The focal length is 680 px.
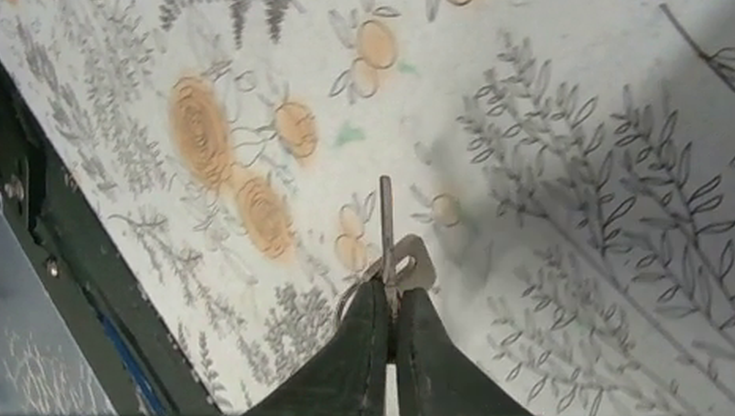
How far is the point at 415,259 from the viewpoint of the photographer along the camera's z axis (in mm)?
172

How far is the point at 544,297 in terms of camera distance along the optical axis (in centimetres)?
14.8

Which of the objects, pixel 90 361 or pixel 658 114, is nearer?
pixel 658 114

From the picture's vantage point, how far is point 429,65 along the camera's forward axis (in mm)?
154

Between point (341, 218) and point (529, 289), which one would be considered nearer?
point (529, 289)

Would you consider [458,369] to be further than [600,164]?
No

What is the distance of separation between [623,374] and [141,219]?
0.735 ft

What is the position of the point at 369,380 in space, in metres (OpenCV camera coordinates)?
(0.000, 0.023, 0.091)

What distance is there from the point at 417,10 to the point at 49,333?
411 millimetres

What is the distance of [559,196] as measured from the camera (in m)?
0.138

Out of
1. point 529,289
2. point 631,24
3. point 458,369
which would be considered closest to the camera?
point 458,369

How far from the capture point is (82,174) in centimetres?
34.0

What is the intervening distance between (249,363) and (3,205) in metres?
0.278

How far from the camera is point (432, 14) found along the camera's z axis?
14.9cm

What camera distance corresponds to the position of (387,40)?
162 millimetres

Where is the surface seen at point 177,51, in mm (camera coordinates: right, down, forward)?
(-65, -54, 236)

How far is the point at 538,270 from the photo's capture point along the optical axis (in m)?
0.147

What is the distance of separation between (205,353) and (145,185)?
75 mm

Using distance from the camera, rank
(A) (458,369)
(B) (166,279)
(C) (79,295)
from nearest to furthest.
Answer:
(A) (458,369)
(B) (166,279)
(C) (79,295)

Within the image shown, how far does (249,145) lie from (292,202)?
0.080 ft

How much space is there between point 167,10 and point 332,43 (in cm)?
8.5

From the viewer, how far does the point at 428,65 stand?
6.07 inches

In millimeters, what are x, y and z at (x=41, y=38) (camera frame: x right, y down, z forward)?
(-153, -80, 327)
